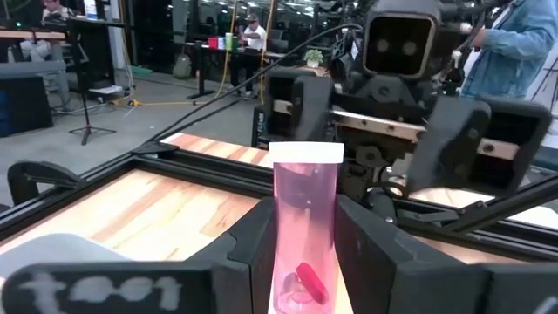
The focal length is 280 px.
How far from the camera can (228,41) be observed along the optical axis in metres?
3.509

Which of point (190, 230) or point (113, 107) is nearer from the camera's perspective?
point (190, 230)

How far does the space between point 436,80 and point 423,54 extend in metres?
0.021

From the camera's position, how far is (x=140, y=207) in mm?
382

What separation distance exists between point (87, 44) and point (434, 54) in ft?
13.168

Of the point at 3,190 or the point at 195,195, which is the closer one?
the point at 195,195

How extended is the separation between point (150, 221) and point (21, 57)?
3.503 metres

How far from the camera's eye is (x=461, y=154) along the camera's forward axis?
0.164 metres

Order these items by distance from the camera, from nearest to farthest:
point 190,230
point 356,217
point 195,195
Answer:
point 356,217 < point 190,230 < point 195,195

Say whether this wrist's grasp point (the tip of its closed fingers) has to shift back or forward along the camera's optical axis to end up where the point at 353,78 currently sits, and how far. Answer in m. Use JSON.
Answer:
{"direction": "forward", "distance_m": 0.089}

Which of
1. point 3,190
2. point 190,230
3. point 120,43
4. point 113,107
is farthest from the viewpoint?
point 120,43

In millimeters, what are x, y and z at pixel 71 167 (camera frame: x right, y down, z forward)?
(-1510, 60, 2009)

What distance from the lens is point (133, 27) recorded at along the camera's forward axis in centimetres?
438.5

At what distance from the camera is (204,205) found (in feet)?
1.306

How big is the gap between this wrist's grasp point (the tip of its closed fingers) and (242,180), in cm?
34.8

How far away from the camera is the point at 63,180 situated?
37.3 centimetres

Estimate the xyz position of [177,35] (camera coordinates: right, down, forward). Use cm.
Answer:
(-155.3, -186.3, 420.7)

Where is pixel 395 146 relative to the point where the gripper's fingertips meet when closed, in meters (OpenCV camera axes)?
(0.073, -0.029, 0.095)

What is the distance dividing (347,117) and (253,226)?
13.8 cm

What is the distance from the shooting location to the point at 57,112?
290.9 centimetres

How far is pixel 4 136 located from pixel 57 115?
604 mm

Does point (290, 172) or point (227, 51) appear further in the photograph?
point (227, 51)

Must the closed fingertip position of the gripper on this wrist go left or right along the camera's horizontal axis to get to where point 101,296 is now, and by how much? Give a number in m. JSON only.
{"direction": "left", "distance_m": 0.033}

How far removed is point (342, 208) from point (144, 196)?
38.3 cm

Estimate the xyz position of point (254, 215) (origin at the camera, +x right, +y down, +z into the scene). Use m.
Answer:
(-0.008, 0.017, 0.086)

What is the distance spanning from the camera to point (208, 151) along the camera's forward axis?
563mm

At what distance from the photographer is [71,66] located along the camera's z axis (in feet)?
10.259
